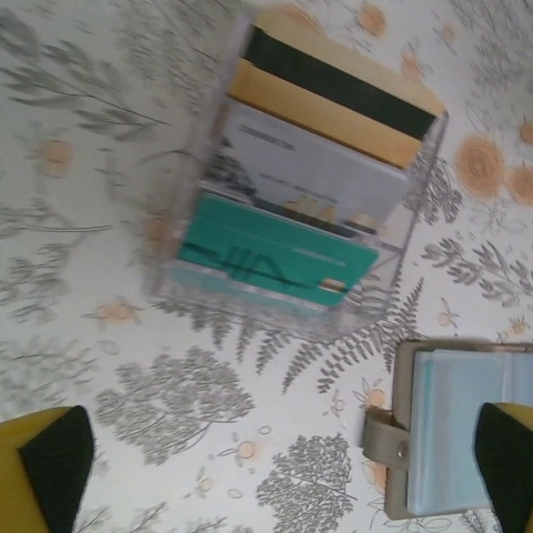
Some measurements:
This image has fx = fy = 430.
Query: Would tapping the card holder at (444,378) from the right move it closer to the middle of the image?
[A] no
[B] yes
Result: B
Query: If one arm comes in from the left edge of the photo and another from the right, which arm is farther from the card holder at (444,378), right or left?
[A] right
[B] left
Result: B
